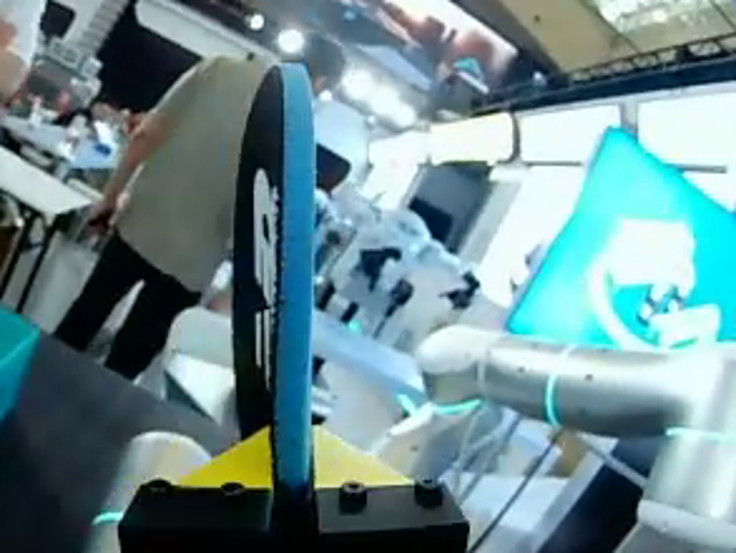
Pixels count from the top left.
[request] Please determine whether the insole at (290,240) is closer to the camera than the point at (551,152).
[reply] Yes.
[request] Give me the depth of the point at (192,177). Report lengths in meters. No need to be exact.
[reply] The point at (192,177) sits about 1.4 m away.
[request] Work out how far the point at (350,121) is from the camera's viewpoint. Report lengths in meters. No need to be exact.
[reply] Maybe 6.6 m.
